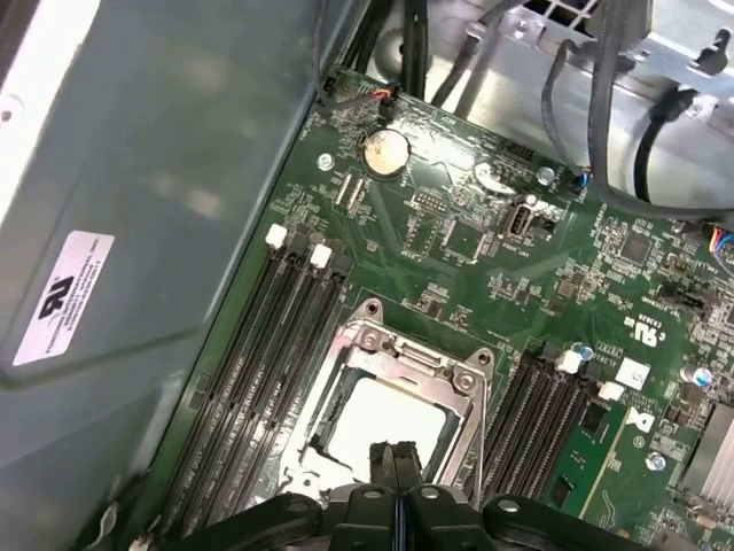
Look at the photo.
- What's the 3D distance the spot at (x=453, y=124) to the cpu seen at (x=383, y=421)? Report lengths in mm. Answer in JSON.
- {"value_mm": 137}
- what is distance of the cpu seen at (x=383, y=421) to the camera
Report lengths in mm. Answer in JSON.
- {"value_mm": 199}
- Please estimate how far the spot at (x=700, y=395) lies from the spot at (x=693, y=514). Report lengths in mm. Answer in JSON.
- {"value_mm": 56}
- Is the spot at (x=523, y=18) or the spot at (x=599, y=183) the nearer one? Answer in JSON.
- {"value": "spot at (x=599, y=183)"}
